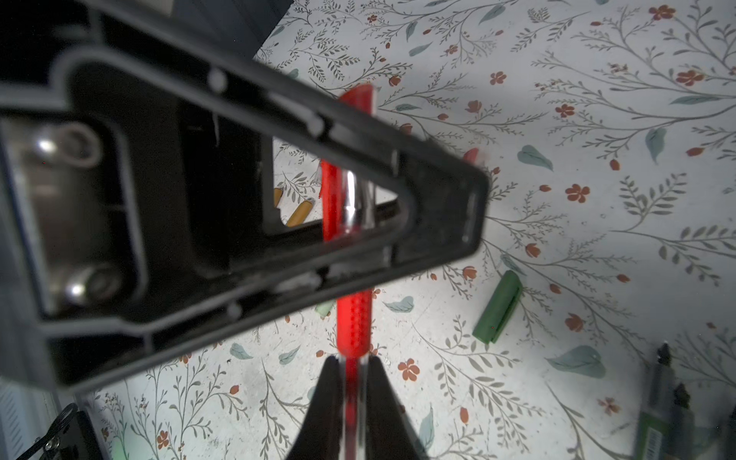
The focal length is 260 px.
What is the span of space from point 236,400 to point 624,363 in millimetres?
324

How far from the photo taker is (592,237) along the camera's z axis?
0.206 meters

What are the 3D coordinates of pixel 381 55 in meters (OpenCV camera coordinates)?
(0.035, -0.215, 0.349)

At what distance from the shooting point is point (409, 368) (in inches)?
8.58

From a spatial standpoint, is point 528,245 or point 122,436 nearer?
point 528,245

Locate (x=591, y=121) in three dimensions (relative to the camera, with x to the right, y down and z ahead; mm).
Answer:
(214, -88, 234)

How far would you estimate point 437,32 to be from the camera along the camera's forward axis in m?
0.329

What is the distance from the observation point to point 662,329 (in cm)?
17.6

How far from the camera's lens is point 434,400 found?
0.205 metres

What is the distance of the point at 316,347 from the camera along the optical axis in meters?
0.250

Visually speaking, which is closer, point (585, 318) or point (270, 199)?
point (270, 199)

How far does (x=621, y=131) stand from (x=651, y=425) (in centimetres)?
20.7

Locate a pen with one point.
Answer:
(353,319)

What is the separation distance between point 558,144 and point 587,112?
0.040m

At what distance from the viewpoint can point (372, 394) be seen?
0.249 ft

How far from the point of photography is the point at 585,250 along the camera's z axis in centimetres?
20.4

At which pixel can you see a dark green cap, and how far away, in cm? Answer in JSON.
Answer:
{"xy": [497, 306], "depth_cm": 20.3}

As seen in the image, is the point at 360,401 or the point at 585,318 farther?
the point at 585,318

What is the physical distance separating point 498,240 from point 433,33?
26.5 cm
